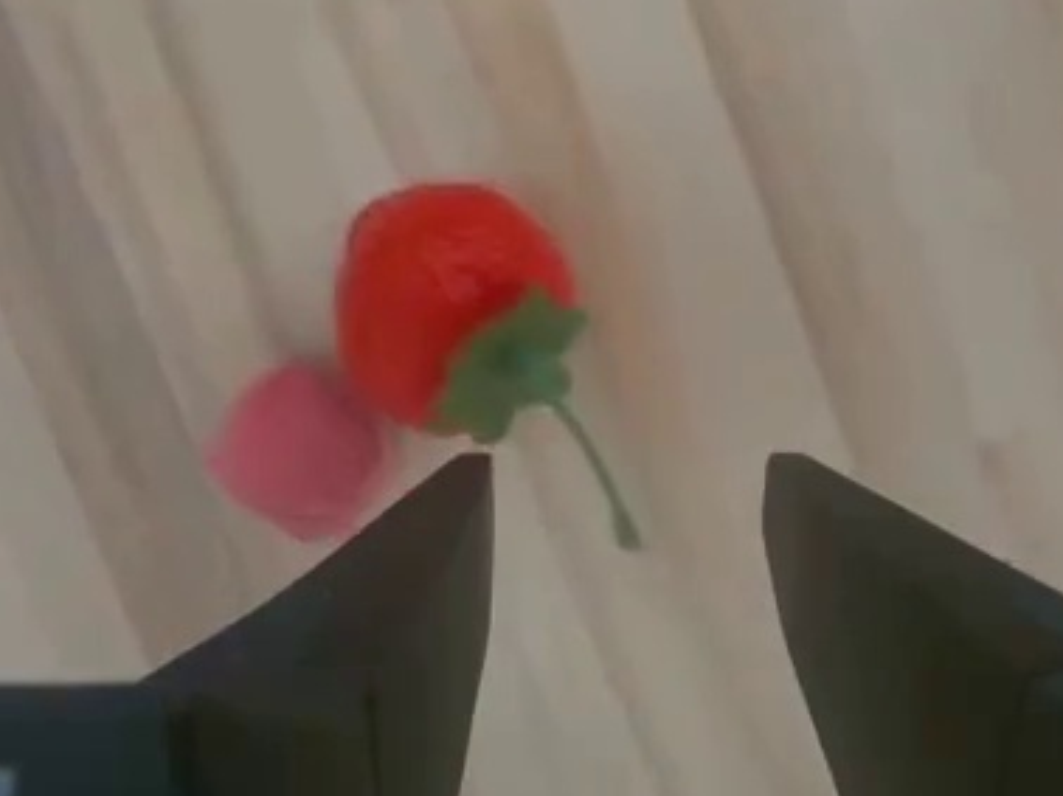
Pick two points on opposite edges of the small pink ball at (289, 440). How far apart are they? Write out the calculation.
True size ≈ 2.9 cm
Edge pixels: (232, 405), (373, 493)
Size in pixels = sqrt((373 - 232)^2 + (493 - 405)^2) = 166 px
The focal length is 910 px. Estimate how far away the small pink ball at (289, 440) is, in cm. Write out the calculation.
Distance = focal length * true size / size in pixels = 910 * 2.9 / 166 = 15.9 cm
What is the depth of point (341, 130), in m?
0.16
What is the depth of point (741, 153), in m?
0.16
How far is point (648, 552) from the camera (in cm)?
17.2
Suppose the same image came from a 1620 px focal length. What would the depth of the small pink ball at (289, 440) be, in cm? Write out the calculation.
Distance = focal length * true size / size in pixels = 1620 * 2.9 / 166 = 28.3 cm
